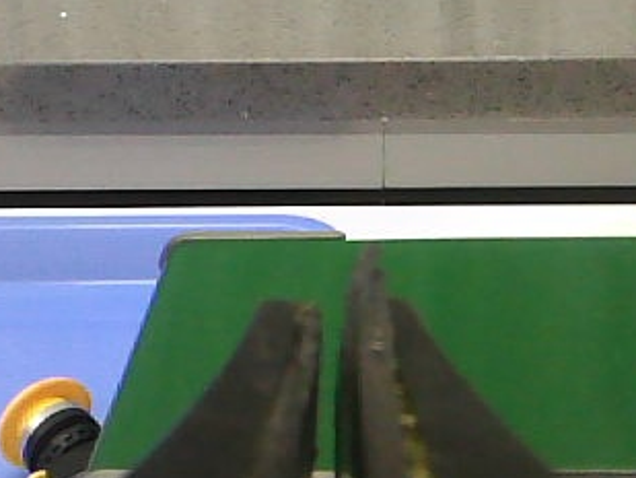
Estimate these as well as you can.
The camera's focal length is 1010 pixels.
Prompt: From pixel x=536, y=421, how far is the button at pixel x=52, y=429? A rough figure will do.
Response: About 18 cm.

Prompt: Quick sanity check: pixel x=550, y=359 more than 30 cm out from the camera? (Y/N)
Response: Y.

Prompt: please estimate depth for the button at pixel x=52, y=429
A rough figure will do.
Response: The button at pixel x=52, y=429 sits about 39 cm away.

Prompt: Estimate the distance from the camera to pixel x=369, y=58. A rough figure will do.
Response: Estimated at 59 cm.

Prompt: Pixel x=221, y=285 further away than pixel x=60, y=167? (Y/N)
Response: N.

Prompt: I want to know how far pixel x=536, y=421 is from the camera. A rough figure will do.
Response: About 33 cm.

Prompt: What is the depth value of pixel x=377, y=415? A rough figure will do.
Response: That's 9 cm.

